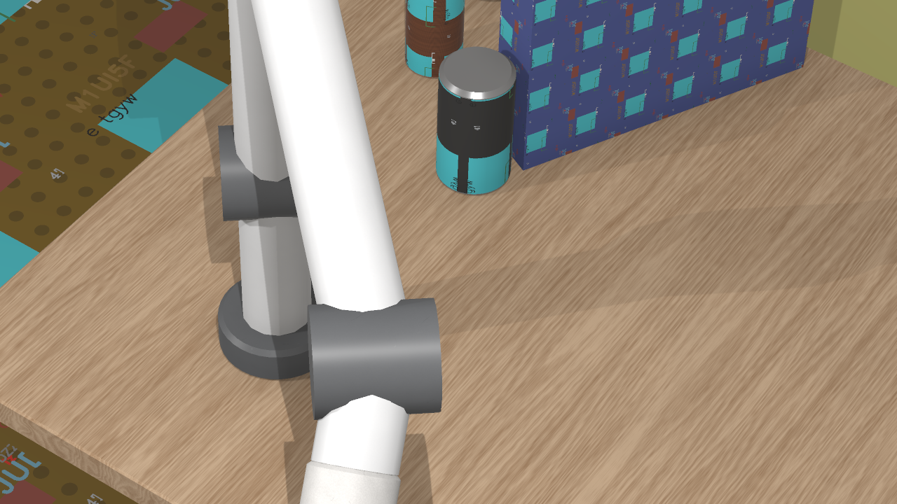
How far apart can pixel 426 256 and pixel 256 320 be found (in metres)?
0.189

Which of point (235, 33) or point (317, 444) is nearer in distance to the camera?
point (317, 444)

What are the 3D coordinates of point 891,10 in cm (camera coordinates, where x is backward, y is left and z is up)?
(-278.8, -47.1, 25.6)

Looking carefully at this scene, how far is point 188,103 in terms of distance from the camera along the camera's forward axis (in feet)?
11.176

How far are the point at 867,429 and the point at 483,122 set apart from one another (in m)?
0.414

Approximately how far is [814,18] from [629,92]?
0.600 metres

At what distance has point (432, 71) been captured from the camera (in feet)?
7.843

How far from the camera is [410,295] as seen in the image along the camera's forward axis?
2214 mm

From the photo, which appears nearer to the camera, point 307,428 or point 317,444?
point 317,444

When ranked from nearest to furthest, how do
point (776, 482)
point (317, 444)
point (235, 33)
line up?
1. point (317, 444)
2. point (235, 33)
3. point (776, 482)

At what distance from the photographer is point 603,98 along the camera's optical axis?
2.308m

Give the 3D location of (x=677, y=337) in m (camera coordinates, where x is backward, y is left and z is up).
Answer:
(-2.188, -0.191, -0.072)

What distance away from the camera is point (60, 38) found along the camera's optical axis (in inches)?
137.35

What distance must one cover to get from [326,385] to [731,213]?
0.742 metres

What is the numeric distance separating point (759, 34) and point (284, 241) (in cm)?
54.2

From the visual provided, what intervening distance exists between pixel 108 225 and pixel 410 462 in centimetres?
36.8

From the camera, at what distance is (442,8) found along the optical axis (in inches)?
92.00

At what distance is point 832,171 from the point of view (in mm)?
2330

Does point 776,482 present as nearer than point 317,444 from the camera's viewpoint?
No

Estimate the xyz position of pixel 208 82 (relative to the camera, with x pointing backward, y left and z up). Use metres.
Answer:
(-3.435, 0.314, 0.221)

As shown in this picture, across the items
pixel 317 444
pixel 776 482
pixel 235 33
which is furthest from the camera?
pixel 776 482

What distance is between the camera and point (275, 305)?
2106 mm

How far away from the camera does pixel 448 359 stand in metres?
2.165
